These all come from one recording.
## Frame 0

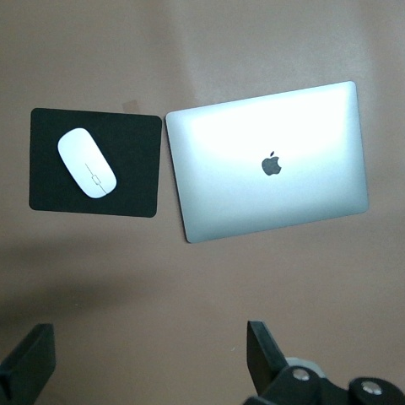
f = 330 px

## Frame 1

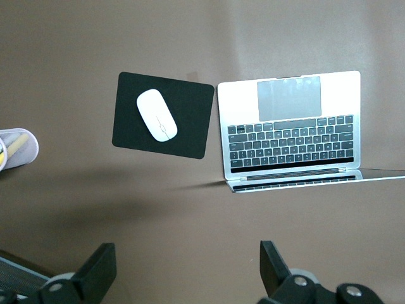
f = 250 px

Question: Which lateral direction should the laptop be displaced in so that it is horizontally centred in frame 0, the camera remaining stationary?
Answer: left

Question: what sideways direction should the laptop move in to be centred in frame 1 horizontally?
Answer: left

